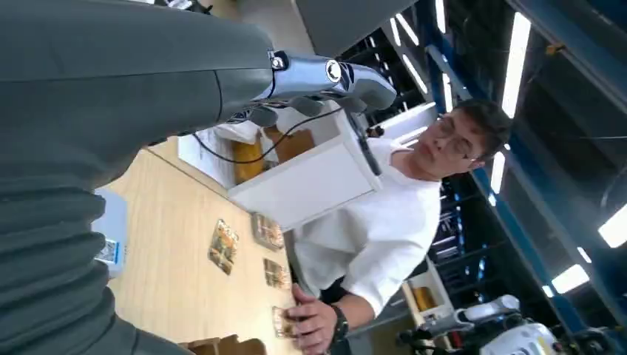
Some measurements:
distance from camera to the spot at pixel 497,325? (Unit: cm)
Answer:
Depth: 165.8 cm.
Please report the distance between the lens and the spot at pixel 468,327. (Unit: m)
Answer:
I'd say 1.712 m.
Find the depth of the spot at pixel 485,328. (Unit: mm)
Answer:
I'd estimate 1720 mm.
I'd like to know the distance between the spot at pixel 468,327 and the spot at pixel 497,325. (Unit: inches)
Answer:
Straight line: 5.5 in.
